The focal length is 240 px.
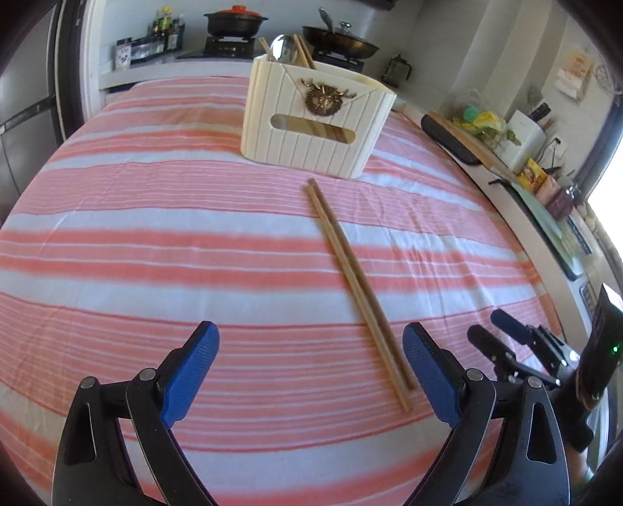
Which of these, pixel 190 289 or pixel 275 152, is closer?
pixel 190 289

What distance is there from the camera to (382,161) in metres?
0.358

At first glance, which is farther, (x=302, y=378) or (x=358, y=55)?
(x=358, y=55)

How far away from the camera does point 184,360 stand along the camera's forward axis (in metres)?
0.076

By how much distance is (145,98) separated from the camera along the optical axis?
13.59 inches

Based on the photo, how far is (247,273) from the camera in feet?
0.578

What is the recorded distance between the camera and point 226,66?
481 mm

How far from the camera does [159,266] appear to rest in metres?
0.157

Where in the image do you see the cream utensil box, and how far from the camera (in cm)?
(312, 128), 23.8 cm

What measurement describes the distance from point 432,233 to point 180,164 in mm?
315

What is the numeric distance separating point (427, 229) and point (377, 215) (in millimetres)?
75

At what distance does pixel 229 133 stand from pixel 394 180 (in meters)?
0.250

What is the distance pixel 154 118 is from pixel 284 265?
35.2 cm

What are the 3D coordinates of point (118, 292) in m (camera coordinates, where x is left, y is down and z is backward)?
(0.140, 0.025, -0.134)

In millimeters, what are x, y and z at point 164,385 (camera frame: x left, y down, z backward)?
(49, 43, -62)

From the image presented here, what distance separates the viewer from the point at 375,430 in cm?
12.4

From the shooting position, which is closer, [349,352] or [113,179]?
[349,352]

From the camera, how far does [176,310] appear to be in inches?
5.62
